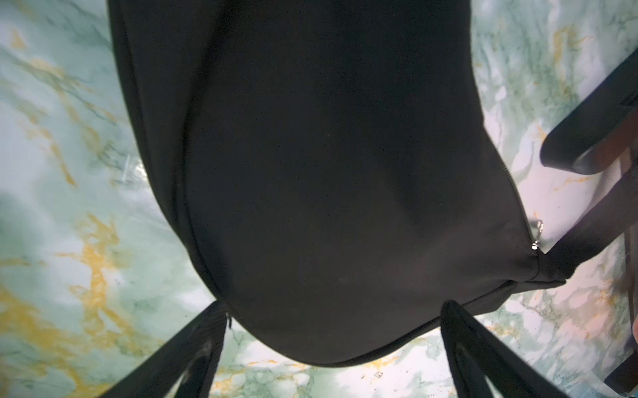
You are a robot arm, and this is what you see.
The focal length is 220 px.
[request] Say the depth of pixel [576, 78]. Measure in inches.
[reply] 5.8 in
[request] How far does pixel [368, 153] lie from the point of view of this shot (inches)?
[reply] 4.5 in
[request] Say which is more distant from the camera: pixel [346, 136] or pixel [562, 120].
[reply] Pixel [562, 120]
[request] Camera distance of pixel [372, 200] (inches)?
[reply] 4.9 in
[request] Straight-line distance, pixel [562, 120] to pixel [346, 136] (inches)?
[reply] 6.4 in
